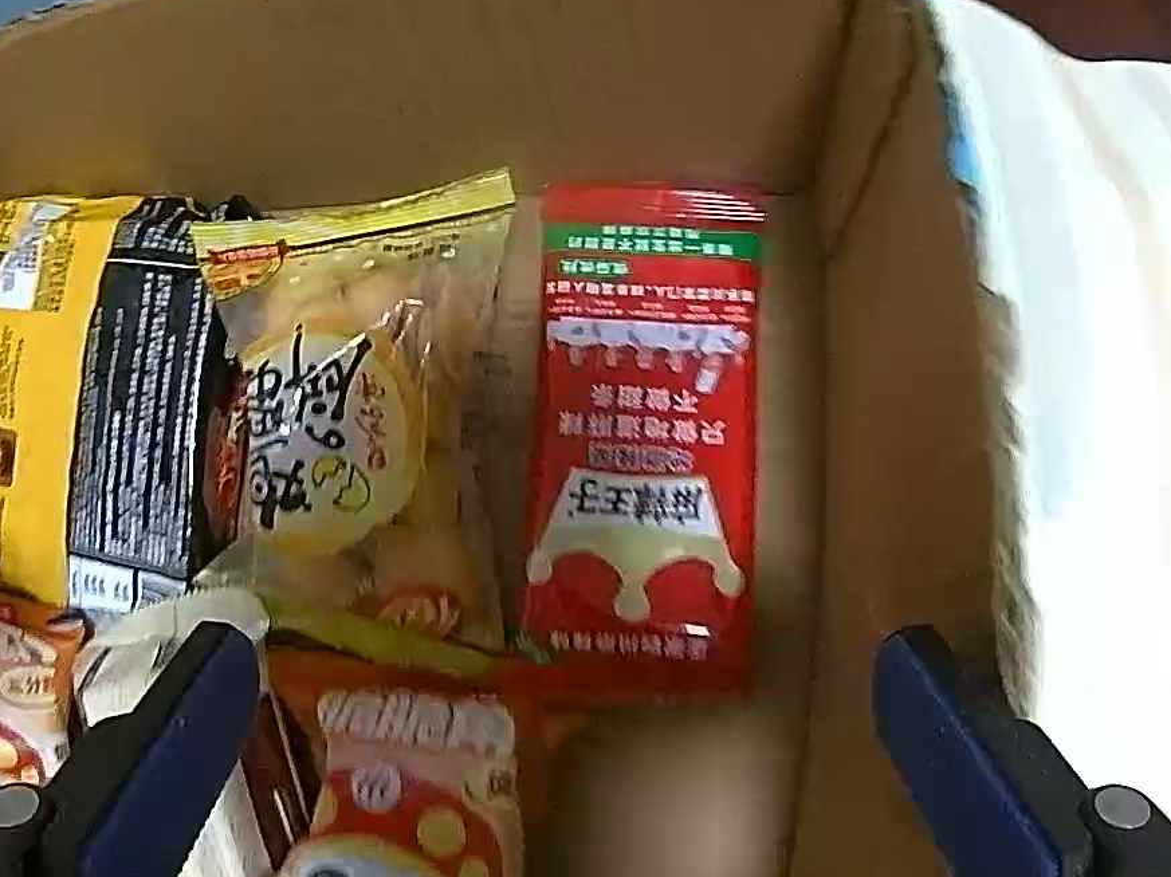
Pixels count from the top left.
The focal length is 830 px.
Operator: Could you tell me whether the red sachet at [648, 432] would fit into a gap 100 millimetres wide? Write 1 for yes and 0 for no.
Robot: 1
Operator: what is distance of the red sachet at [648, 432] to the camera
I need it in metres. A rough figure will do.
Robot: 0.20 metres
